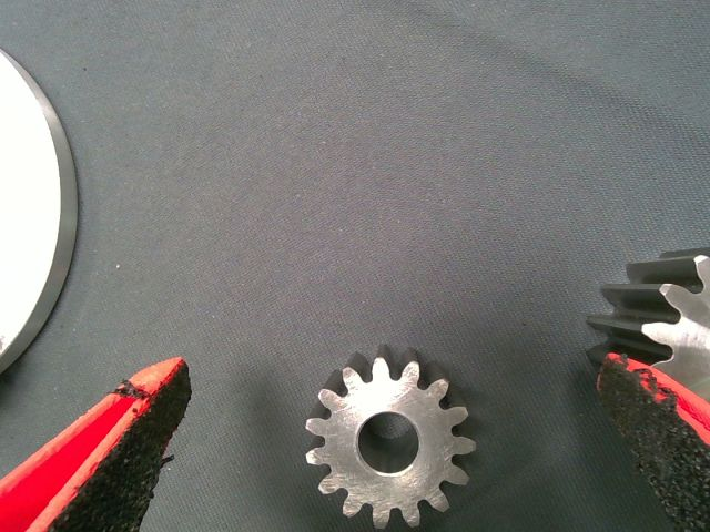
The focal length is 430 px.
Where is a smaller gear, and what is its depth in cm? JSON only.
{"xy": [345, 444], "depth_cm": 10.8}
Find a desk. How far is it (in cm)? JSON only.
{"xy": [334, 166], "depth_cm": 13.7}
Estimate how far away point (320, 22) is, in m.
0.138
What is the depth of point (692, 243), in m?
0.127
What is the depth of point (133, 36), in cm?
14.1
